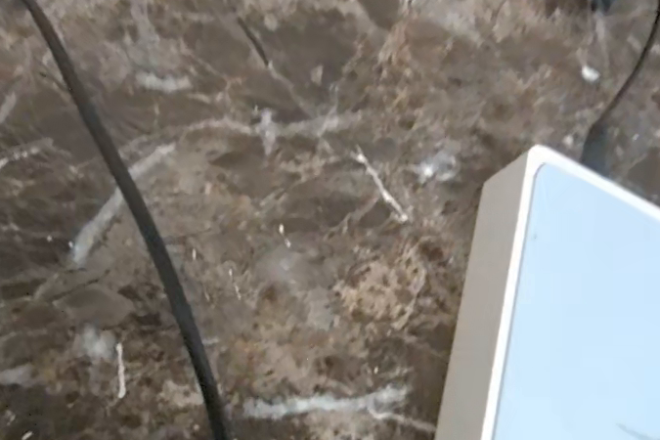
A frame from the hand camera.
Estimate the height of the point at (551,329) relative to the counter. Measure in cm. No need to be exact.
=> 2 centimetres
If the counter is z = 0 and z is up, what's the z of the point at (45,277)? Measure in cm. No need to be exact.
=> 0 centimetres
